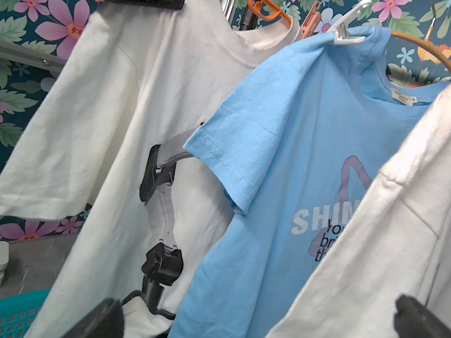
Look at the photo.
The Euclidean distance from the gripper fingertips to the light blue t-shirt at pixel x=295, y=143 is 24.6 centimeters.
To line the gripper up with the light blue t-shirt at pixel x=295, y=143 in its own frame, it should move 4.9 centimeters right and 5.0 centimeters down.
